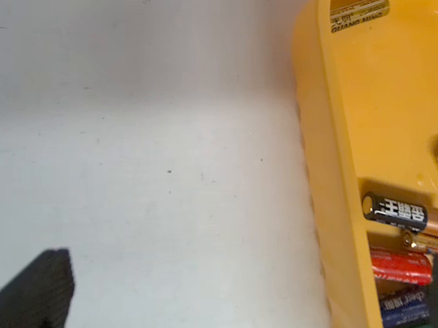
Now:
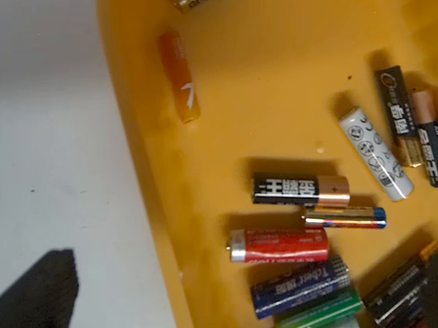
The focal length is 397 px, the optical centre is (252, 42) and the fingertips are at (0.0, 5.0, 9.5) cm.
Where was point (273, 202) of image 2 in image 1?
[387, 222]
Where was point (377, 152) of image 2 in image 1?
out of view
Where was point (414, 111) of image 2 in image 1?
out of view
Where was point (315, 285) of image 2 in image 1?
[418, 307]
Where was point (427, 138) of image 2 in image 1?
out of view
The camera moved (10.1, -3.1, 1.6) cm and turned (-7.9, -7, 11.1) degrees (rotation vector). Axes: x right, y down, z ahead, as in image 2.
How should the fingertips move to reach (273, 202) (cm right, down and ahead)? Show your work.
Match in image 1: (387, 222)
Lens distortion: small
Corrected for the turn = (387, 222) rotated by (7.9, 7, -11.1) degrees = (463, 134)
Parallax in x = 463 - 273 = 190 px
Pixels from centre = 463 - 252 = 211 px
Depth = (focal length * move right - pixels from centre * move ahead) / parallax = (397 * 10.1 - 211 * 1.6) / 190 = (4009.7 - 337.6) / 190 = 3672.1 / 190 = 19.3 cm
Right of the camera: about 1.0 cm
Down from the camera: about 7.3 cm
Offset = (right, down, depth) - fingertips = (1.0, 7.3, 19.3) - (0.0, 5.0, 9.5) = (1.0, 2.3, 9.8) cm
Between the fingers? no
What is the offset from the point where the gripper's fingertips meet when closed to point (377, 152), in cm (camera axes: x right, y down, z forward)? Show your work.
Match in image 1: out of view, so can't triangulate
Estimated depth: about 20.2 cm
Right of the camera: about 6.4 cm
Down from the camera: about 5.2 cm
Offset = (right, down, depth) - fingertips = (6.4, 5.2, 20.2) - (0.0, 5.0, 9.5) = (6.4, 0.2, 10.7) cm
Between the fingers? no
